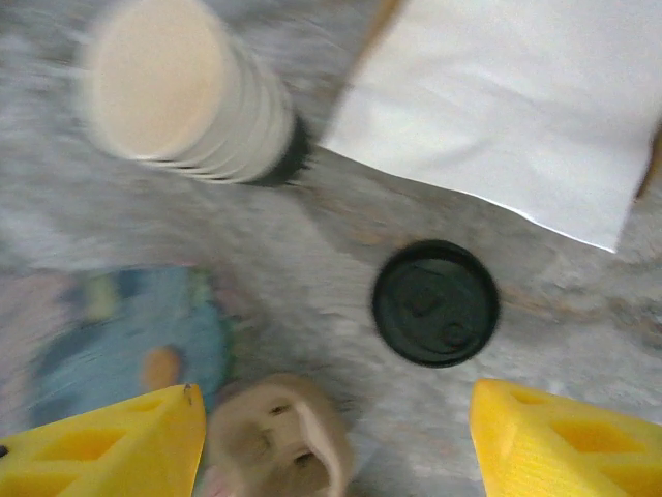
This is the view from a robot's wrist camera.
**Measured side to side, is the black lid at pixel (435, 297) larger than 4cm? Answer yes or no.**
yes

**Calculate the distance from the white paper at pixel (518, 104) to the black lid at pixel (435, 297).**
14.7cm

